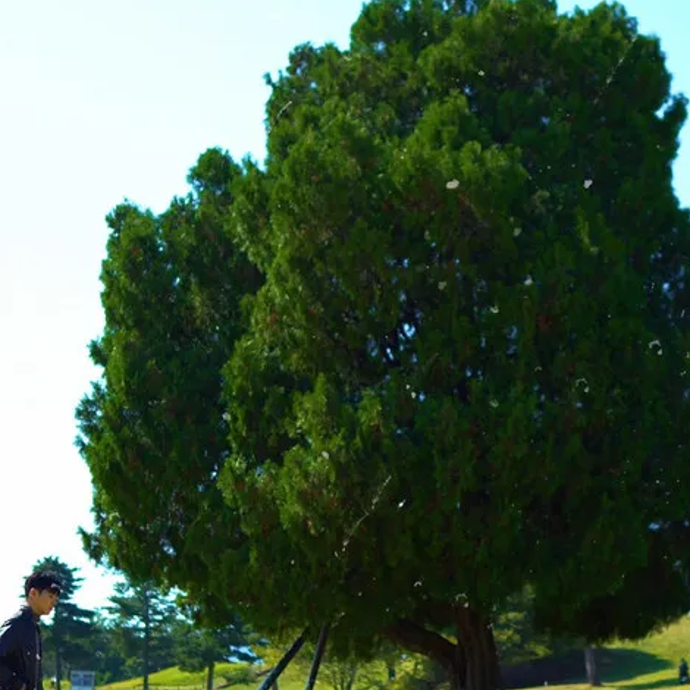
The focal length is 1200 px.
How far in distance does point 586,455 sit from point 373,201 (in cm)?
605

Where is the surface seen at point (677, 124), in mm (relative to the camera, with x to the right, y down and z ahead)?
(7377, -4903, 26493)

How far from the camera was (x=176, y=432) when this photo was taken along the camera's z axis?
23796 mm

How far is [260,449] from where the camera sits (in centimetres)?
2258

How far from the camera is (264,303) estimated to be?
2311 centimetres

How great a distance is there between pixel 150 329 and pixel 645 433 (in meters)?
10.3

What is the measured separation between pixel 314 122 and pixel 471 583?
1018 cm

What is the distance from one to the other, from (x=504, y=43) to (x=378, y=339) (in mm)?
7130

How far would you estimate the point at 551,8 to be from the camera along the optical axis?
86.6 feet

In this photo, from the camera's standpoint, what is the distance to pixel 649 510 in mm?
22366

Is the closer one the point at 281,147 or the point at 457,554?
the point at 457,554

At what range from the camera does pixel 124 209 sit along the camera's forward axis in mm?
27370

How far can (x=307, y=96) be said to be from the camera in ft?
88.7

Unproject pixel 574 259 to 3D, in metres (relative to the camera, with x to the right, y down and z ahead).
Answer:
(4.15, -1.55, 21.54)

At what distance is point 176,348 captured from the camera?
979 inches

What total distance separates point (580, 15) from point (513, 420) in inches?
404

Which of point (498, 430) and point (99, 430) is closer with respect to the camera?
point (498, 430)

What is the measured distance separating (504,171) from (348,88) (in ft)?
19.4

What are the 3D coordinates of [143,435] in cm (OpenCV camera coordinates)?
(-403, 181, 2405)

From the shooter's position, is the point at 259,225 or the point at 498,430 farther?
the point at 259,225

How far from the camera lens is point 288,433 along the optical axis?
22.2 m
